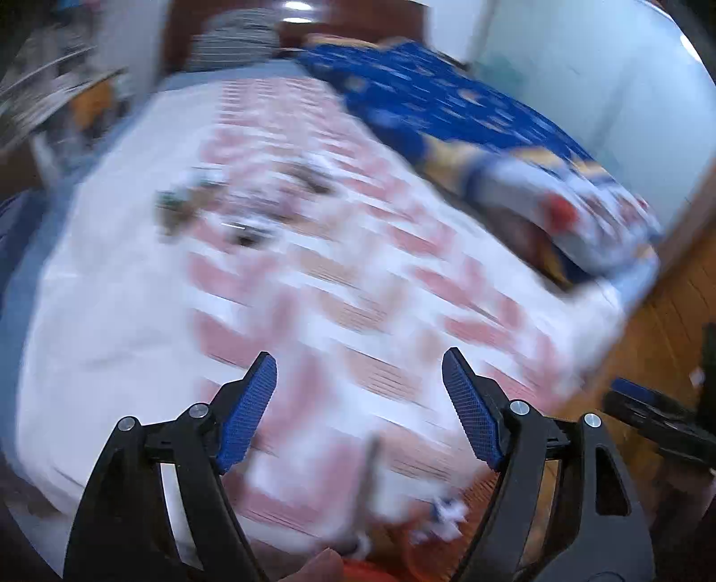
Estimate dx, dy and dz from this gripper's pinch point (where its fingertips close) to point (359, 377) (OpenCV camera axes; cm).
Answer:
(0.1, 3.2, 6.7)

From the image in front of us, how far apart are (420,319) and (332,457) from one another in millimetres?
153

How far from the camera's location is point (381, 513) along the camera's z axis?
148 mm

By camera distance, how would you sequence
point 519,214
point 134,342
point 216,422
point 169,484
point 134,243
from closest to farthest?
point 216,422 → point 169,484 → point 134,342 → point 134,243 → point 519,214

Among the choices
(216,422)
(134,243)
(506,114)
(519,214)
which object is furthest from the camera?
(506,114)

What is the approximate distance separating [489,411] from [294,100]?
0.846m

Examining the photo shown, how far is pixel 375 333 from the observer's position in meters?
0.238

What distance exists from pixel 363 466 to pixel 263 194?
34.5cm

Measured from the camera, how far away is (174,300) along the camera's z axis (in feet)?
0.756

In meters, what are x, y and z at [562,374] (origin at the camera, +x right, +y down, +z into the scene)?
(0.218, 0.093, 0.222)

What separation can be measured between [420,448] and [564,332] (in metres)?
0.220

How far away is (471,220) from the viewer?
386 millimetres

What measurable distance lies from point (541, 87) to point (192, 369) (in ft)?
7.799

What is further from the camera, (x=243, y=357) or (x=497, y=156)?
(x=497, y=156)

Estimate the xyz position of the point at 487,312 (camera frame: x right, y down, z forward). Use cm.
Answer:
(14.2, 2.7, 28.0)

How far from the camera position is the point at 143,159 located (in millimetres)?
372

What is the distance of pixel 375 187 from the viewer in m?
0.419

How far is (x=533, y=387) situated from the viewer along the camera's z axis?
218 mm

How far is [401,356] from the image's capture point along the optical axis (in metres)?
0.224

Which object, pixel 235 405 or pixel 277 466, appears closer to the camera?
pixel 235 405

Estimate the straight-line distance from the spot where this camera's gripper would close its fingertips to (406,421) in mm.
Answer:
87

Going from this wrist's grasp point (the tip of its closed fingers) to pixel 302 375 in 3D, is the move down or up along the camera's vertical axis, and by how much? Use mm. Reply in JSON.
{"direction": "down", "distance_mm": 32}

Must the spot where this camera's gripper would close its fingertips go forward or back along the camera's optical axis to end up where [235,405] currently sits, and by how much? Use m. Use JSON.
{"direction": "back", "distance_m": 0.056}

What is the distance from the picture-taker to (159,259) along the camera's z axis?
257 mm

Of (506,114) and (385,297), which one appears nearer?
(385,297)

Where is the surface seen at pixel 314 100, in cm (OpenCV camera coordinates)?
(-12.5, -54.0, 65.8)

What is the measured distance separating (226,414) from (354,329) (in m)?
0.172
